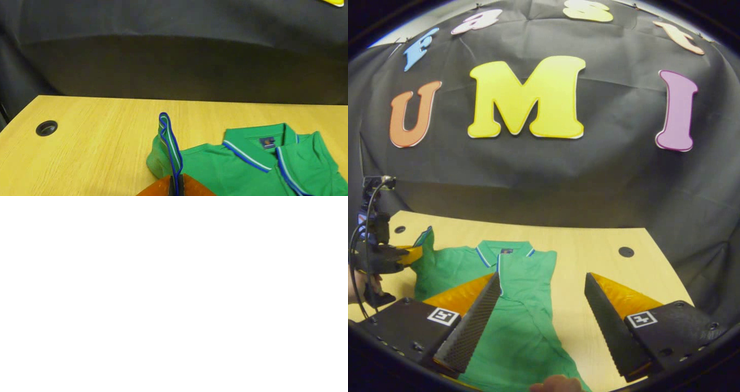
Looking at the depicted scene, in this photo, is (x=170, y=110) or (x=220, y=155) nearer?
(x=220, y=155)

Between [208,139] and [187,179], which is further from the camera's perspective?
[208,139]

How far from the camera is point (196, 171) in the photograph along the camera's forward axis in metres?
0.23

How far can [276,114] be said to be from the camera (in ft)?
1.24

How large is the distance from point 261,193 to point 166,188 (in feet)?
0.61

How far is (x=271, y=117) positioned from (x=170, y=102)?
0.894ft

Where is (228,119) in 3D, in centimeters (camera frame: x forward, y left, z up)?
(35.6, -12.6, -5.6)

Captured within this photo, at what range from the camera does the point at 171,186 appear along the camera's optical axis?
0.11m

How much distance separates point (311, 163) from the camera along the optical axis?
0.21m

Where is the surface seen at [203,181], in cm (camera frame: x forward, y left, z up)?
(20.9, -4.4, -14.1)

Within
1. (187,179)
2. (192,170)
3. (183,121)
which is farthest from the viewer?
(183,121)

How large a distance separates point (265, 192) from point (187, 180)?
173 millimetres

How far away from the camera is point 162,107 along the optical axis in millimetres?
385

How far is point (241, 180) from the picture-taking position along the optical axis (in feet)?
0.69

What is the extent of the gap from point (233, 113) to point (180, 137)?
0.514 ft

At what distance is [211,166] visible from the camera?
0.24 m

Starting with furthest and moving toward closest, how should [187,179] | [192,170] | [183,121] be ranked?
[183,121] > [192,170] > [187,179]

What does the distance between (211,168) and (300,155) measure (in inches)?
7.75

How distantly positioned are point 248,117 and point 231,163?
0.538 ft

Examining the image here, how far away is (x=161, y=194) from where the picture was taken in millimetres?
96

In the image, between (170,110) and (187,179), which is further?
(170,110)

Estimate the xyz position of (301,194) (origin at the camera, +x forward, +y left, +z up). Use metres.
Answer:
(0.158, -0.213, -0.175)

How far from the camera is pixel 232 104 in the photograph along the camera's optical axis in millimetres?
405
